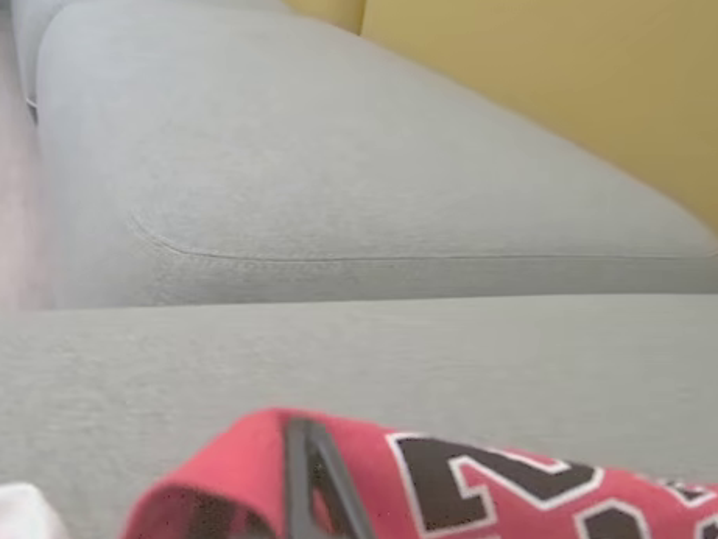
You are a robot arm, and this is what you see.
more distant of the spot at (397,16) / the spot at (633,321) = the spot at (397,16)
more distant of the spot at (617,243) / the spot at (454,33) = the spot at (454,33)
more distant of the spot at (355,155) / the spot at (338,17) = the spot at (338,17)
